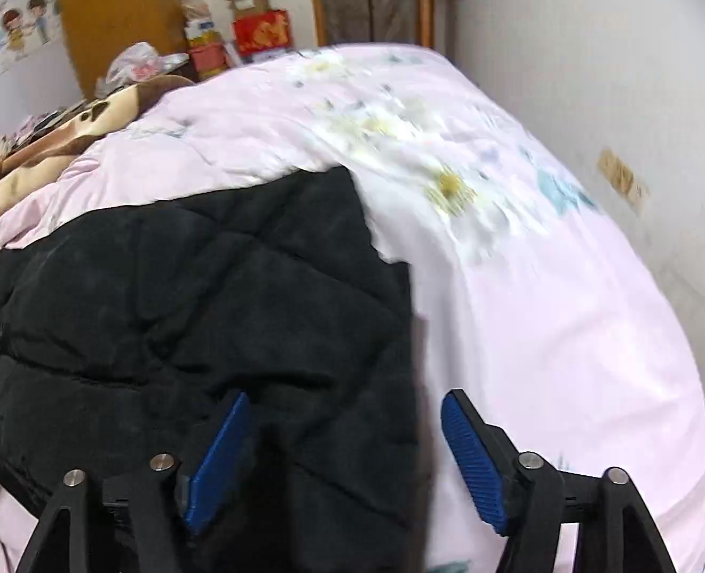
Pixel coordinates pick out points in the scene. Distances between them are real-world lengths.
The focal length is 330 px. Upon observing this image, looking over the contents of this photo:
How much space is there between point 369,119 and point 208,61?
2.141 metres

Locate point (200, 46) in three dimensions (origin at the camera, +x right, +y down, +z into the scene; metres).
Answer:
(-1.020, -1.688, 1.632)

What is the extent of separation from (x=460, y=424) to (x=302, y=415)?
78mm

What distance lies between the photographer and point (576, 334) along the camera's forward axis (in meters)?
0.172

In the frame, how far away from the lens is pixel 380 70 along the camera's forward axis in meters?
0.607

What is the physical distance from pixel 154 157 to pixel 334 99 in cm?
32.9

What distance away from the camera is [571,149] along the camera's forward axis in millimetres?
1013

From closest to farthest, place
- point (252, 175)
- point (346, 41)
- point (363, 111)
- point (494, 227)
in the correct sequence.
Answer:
point (494, 227), point (252, 175), point (363, 111), point (346, 41)

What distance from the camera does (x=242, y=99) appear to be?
2.002 ft

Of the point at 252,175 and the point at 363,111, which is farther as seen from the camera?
the point at 363,111

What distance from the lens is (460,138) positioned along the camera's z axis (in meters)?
0.324

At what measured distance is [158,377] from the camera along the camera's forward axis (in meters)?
0.154

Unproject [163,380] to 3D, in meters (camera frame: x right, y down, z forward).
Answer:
(-0.104, 0.050, 0.153)

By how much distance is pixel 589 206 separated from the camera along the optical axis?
0.228 meters

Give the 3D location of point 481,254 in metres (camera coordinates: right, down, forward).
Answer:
(0.091, -0.023, 0.220)

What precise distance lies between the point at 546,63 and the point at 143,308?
1602 millimetres

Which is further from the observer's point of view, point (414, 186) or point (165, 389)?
point (414, 186)

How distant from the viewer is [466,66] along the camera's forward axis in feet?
5.857

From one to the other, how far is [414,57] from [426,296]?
2.434 ft

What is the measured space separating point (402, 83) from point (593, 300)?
1.644ft

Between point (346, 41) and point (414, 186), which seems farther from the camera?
point (346, 41)

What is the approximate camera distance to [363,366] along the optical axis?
0.159 metres

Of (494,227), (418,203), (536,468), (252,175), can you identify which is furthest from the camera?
(252,175)
